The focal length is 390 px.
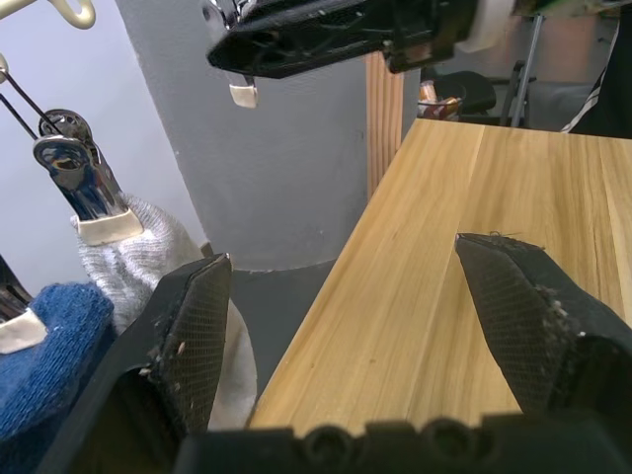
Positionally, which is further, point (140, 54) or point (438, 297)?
point (140, 54)

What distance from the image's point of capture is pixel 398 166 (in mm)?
475

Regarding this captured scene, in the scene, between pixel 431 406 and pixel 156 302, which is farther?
pixel 431 406

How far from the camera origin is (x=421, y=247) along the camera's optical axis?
14.29 inches

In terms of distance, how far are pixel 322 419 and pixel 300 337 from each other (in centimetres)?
6.6

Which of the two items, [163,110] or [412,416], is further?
[163,110]

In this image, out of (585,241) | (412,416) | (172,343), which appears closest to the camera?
(172,343)

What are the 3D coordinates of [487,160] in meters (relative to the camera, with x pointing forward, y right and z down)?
(0.475, 0.205, -0.092)

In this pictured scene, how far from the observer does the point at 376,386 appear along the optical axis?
0.890 feet

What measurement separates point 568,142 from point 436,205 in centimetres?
23.1

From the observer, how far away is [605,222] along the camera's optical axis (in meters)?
0.380

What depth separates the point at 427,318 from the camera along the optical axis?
1.005ft

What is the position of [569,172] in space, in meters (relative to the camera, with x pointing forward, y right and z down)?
(0.448, 0.289, -0.074)

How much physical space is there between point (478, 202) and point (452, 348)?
0.609 ft

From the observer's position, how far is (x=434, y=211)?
403 mm

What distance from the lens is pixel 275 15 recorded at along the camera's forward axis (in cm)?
12.6

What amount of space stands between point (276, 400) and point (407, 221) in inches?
8.44

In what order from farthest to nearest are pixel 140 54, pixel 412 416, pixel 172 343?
pixel 140 54 → pixel 412 416 → pixel 172 343

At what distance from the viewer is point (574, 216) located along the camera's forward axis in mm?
389

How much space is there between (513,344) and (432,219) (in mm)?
328

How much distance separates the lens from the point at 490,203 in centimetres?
41.0

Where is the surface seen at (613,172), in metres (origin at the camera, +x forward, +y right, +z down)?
(0.444, 0.337, -0.073)
